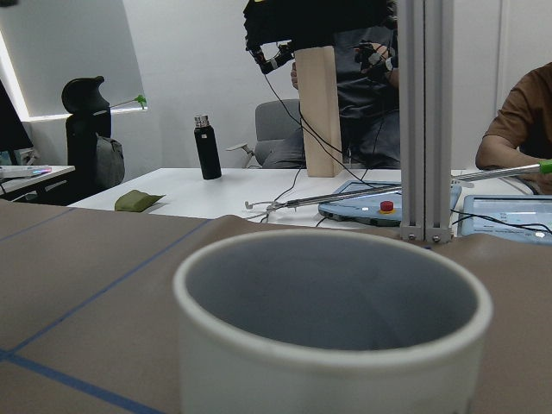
real distance the spot at pixel 204,67 to the spot at pixel 491,225:
245.7 centimeters.
the spot at pixel 347,172 depth (from camera):
130.3 centimeters.
distance between the spot at pixel 404,36 and the spot at pixel 495,286:
31.4 centimeters.
the spot at pixel 204,67-the spot at pixel 491,225 closer to camera:
The spot at pixel 491,225.
the spot at pixel 495,286 depth from viewpoint:
45.7 centimeters.
depth separation the spot at pixel 79,362 to the spot at pixel 498,252:
9.8 centimeters.
